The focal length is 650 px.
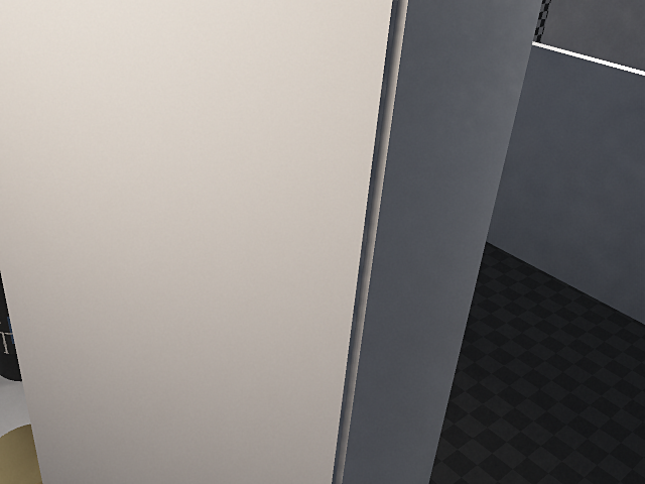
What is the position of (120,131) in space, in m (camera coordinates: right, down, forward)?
(-0.085, -0.047, 0.276)

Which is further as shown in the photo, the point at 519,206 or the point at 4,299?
the point at 519,206

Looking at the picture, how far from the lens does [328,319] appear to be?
0.263m

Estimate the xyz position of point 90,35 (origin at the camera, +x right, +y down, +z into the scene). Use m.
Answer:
(-0.093, -0.083, 0.262)

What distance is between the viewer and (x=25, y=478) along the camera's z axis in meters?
0.592

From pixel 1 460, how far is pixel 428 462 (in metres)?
0.392

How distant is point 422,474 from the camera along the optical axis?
540 mm

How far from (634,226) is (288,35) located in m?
0.827

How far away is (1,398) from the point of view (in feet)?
2.362

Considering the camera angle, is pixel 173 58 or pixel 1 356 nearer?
pixel 173 58

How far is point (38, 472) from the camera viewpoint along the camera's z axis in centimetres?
59.9

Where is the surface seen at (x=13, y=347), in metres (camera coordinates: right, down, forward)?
(-0.341, 0.116, 0.720)

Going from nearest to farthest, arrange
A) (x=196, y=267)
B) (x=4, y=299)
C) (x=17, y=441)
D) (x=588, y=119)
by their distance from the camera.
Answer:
1. (x=196, y=267)
2. (x=17, y=441)
3. (x=4, y=299)
4. (x=588, y=119)

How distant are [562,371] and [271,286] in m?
0.670

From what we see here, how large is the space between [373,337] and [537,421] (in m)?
0.553

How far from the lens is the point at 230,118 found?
0.245 metres

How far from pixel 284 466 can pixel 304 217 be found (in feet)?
0.449

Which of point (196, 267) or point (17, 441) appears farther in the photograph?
point (17, 441)

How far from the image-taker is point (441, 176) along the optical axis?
300 millimetres

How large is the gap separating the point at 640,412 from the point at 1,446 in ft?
2.309

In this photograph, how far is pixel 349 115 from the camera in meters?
0.220

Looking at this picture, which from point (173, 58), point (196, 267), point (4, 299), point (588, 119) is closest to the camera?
point (173, 58)

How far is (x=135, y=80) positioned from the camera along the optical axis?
10.23 inches
